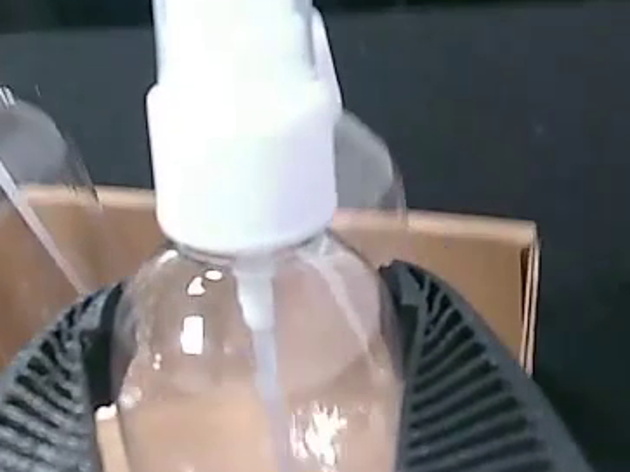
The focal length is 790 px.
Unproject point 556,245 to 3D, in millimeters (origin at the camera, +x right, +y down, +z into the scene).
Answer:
(73, 3, 241)

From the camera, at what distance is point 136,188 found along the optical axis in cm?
29.0

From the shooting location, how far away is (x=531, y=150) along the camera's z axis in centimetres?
27.6

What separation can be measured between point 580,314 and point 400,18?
0.624 feet

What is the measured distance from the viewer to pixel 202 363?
11.4 cm

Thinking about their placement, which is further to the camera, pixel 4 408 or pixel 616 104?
pixel 616 104

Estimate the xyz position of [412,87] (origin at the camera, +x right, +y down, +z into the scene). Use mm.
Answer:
(40, -61, 318)

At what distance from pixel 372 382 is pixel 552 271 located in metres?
0.131

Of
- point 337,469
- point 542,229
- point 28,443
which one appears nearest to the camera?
point 28,443

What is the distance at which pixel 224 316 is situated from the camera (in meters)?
0.113

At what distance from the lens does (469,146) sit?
0.929 ft

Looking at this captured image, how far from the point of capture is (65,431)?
0.317 ft

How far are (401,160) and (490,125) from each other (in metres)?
0.037

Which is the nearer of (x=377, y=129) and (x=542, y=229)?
(x=542, y=229)

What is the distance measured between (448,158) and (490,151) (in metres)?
0.015

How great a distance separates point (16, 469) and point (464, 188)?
199 millimetres

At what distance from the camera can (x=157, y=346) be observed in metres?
0.115

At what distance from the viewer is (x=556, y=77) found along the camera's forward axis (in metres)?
0.309

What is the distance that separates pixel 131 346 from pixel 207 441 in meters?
0.018

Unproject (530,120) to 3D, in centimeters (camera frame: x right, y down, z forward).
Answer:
(7.9, -4.3, 28.9)

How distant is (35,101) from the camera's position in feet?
1.156

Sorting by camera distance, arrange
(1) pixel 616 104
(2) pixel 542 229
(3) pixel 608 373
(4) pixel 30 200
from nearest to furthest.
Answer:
(4) pixel 30 200, (3) pixel 608 373, (2) pixel 542 229, (1) pixel 616 104

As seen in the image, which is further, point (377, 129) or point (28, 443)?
point (377, 129)
